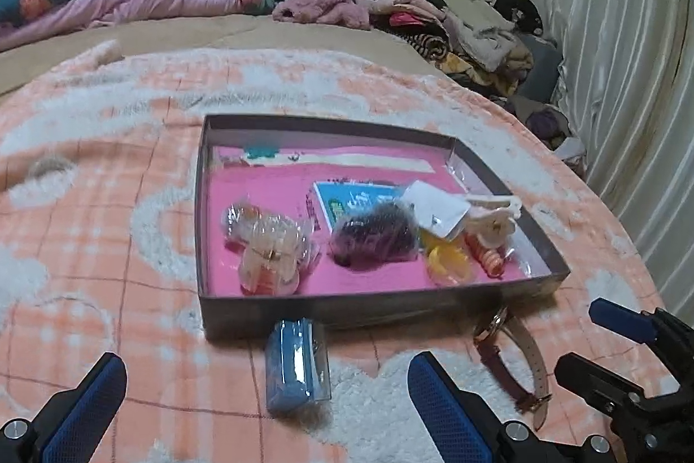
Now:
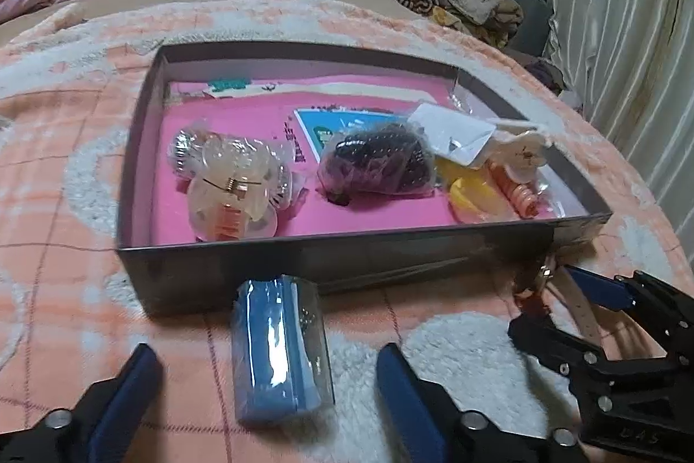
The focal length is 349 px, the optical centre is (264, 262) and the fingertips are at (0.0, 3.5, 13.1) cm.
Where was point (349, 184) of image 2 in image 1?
[351, 253]
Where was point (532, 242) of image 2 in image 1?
[489, 298]
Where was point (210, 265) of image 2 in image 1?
[252, 309]
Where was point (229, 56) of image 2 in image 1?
[262, 127]
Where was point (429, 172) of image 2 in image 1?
[414, 242]
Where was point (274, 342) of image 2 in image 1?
[297, 360]
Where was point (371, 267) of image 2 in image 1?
[362, 314]
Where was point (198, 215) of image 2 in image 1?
[247, 273]
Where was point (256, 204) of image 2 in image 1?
[287, 269]
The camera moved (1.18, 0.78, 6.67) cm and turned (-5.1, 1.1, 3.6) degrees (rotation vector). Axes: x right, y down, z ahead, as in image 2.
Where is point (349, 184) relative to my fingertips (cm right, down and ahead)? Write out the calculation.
Match in image 1: (351, 253)
Lens distortion: small
With the camera's turn undone = (351, 253) rotated by (5.1, -1.1, -3.6) degrees = (343, 217)
Disparity in y = 217 - 184 = 33 px
Pixels from centre = 217 - 262 = -45 px
Depth = (focal length · move down - pixels from centre · move ahead) / disparity = (349 · 0.78 - (-45) · 6.67) / 33 = (272.22 - (-300.15)) / 33 = 572.37 / 33 = 17.3 cm
Right of the camera ≈ 4.4 cm
Down from the camera ≈ -4.0 cm
Offset = (right, down, depth) - fingertips = (4.4, -4.0, 17.3) - (0.0, 3.5, 13.1) = (4.4, -7.5, 4.2) cm
Between the fingers? no
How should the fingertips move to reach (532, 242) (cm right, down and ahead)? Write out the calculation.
Match in image 1: (489, 298)
Lens distortion: too large to triangulate
Estimated depth ≈ 14.4 cm
Right of the camera ≈ 14.2 cm
Down from the camera ≈ -1.1 cm
Offset = (right, down, depth) - fingertips = (14.2, -1.1, 14.4) - (0.0, 3.5, 13.1) = (14.2, -4.6, 1.3) cm
Between the fingers? no
